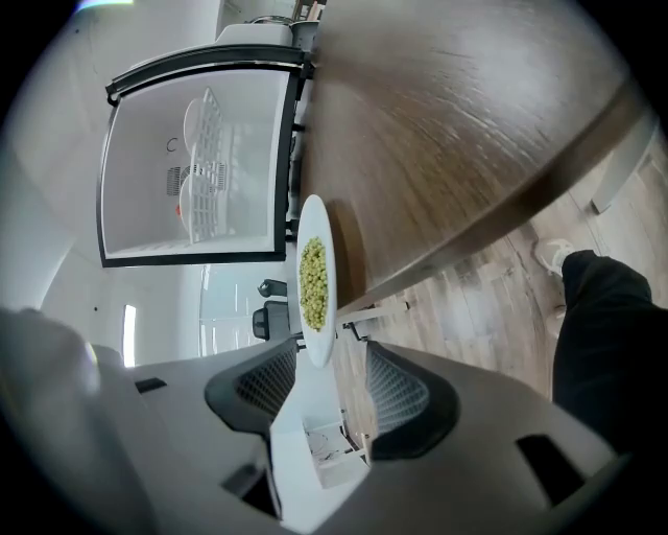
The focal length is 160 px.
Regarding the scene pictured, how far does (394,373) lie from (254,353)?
0.078 metres

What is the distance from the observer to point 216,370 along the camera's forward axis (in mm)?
53

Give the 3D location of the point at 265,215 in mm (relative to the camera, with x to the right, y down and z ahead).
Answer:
(-205, -155, 446)

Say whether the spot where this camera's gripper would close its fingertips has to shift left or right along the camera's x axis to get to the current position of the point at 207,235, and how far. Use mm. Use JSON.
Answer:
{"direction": "left", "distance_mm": 308}

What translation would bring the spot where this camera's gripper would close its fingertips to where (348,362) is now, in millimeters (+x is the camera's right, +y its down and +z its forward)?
(220, 1307, 1937)

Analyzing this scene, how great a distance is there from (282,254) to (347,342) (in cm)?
205.0

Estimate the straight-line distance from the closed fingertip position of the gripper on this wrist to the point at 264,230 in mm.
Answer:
433

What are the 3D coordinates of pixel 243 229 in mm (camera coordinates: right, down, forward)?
(-274, -114, 438)

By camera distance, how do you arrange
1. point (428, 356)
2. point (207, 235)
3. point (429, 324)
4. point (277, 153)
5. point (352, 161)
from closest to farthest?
point (428, 356) → point (352, 161) → point (277, 153) → point (207, 235) → point (429, 324)

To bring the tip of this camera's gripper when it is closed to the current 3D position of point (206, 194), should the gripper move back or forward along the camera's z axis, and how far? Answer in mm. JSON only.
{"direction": "forward", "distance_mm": 199}

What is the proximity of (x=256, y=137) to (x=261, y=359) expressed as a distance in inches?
22.14

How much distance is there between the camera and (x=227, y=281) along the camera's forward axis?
2.773m

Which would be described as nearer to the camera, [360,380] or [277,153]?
[277,153]

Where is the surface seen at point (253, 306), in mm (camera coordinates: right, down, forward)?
(-1508, 755, 2741)

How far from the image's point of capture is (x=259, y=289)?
2057 mm

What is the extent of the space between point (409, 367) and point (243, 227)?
0.514 metres

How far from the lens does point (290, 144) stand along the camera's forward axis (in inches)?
9.83

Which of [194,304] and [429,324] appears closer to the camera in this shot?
[429,324]

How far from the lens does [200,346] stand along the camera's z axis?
217.2 cm

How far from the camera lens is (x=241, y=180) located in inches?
15.73

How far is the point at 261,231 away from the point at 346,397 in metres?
2.913

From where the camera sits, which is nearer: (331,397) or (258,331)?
(258,331)

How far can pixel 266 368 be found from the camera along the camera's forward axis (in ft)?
0.251

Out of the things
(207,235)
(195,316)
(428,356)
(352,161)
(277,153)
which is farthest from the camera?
(195,316)

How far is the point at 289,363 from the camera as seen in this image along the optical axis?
0.336ft

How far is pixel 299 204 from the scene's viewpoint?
0.297 m

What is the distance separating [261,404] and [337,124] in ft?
0.743
